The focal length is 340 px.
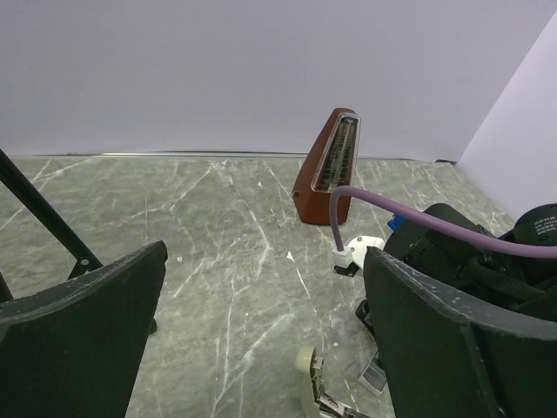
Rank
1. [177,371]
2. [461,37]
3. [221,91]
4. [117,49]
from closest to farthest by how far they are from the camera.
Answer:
1. [177,371]
2. [117,49]
3. [221,91]
4. [461,37]

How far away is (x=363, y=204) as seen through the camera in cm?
72.7

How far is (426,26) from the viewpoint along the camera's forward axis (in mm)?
705

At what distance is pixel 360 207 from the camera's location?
0.716m

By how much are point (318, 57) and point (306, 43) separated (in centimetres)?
4.2

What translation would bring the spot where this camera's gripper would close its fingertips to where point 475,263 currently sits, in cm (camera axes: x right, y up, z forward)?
(16.3, -2.4, 11.9)

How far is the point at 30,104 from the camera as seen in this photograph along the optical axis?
1.988 feet

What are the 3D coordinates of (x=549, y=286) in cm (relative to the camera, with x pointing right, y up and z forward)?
(19.3, -5.4, 23.9)

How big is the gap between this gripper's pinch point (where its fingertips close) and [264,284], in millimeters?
376

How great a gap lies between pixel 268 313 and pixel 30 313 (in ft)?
1.388

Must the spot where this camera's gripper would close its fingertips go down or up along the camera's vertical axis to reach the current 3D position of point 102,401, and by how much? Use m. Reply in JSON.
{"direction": "down", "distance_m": 0.038}

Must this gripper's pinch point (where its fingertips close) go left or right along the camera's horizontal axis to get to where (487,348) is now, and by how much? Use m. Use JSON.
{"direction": "right", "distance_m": 0.043}

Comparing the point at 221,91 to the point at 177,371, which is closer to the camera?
the point at 177,371

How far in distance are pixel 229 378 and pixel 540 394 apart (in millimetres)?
398

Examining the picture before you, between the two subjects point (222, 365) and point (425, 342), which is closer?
point (425, 342)

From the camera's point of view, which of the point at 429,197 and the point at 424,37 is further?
the point at 429,197

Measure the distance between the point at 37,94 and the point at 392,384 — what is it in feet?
2.376

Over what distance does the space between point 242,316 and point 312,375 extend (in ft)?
0.533

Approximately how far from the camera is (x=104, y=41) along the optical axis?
22.60 inches

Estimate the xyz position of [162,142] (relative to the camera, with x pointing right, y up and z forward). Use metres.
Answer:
(-0.246, 0.147, 0.726)

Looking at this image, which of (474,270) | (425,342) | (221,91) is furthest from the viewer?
(221,91)

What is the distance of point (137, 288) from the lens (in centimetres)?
12.1

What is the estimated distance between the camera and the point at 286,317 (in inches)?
18.83

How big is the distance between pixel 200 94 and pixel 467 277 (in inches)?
23.01

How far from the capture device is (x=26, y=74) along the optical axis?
57.5 cm

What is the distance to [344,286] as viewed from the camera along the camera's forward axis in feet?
1.783

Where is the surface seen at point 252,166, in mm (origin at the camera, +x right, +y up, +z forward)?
(-54, 97, 746)
